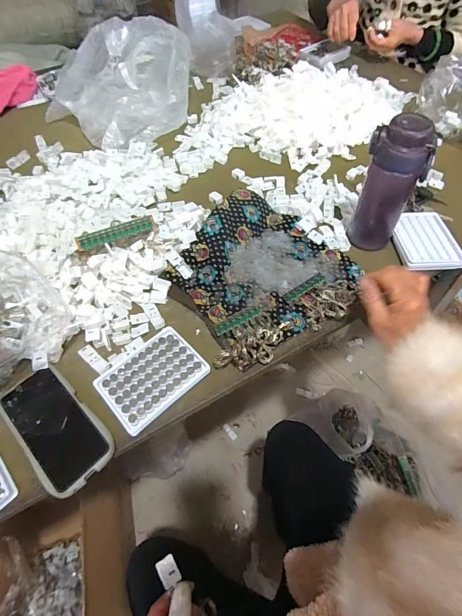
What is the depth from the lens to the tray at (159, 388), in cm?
46.0
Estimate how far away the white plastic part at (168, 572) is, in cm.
37.9
